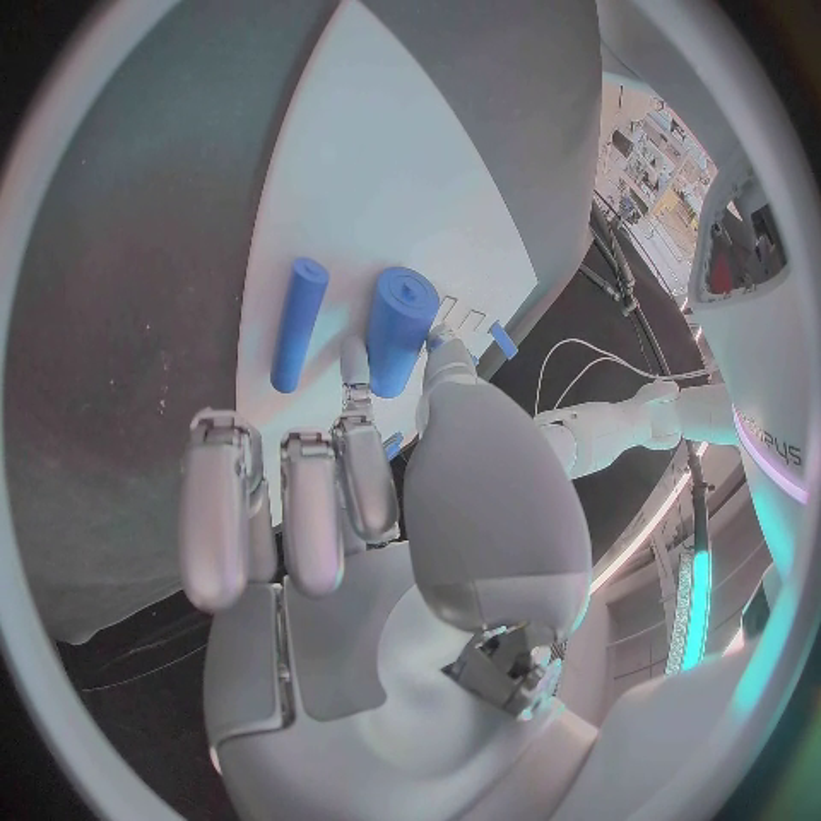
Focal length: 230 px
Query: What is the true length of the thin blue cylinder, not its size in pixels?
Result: about 4.9 centimeters
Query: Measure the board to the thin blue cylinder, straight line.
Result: about 6.4 centimeters
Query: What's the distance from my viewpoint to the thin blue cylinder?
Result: about 7.9 centimeters
